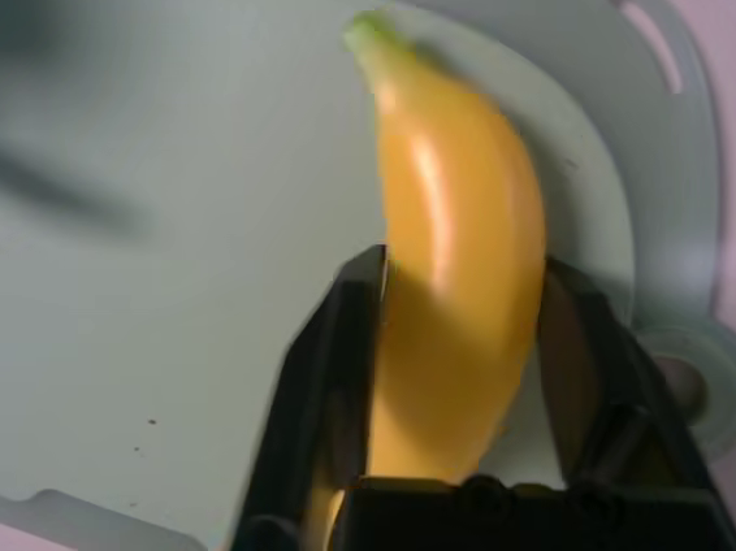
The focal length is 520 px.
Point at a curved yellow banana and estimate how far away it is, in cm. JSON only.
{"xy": [463, 209], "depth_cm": 10.6}
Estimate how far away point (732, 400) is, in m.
0.130
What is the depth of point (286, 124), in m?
0.154
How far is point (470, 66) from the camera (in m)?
0.136
